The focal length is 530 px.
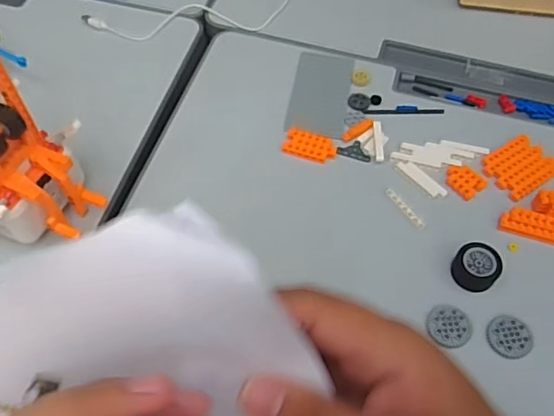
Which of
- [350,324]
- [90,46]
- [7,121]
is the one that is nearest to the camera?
[350,324]

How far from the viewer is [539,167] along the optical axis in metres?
0.554

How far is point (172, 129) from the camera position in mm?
591

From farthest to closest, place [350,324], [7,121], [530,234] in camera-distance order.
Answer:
[530,234], [7,121], [350,324]

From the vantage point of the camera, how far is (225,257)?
0.559ft

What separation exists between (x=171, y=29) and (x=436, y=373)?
1.942 feet

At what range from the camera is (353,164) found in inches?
21.96

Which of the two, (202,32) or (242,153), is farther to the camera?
(202,32)

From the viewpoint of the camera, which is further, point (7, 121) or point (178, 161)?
point (178, 161)

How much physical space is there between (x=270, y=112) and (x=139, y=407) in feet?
1.562

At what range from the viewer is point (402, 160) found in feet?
1.847

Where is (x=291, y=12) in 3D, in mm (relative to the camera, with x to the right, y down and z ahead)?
(22, -246, 717)

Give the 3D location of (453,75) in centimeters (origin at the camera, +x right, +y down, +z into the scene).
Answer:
(21.7, -15.8, 65.7)

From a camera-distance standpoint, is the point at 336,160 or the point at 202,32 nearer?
the point at 336,160

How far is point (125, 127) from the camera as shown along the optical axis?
60.0cm

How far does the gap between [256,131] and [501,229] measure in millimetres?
275

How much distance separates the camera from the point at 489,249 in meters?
0.479

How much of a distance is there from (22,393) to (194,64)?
0.511m

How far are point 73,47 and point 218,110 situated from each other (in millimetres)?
192

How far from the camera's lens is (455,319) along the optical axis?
454 millimetres

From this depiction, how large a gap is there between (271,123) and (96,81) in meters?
0.206

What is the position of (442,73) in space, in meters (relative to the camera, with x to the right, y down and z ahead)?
(0.204, -0.161, 0.658)

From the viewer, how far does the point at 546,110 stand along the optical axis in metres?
0.621
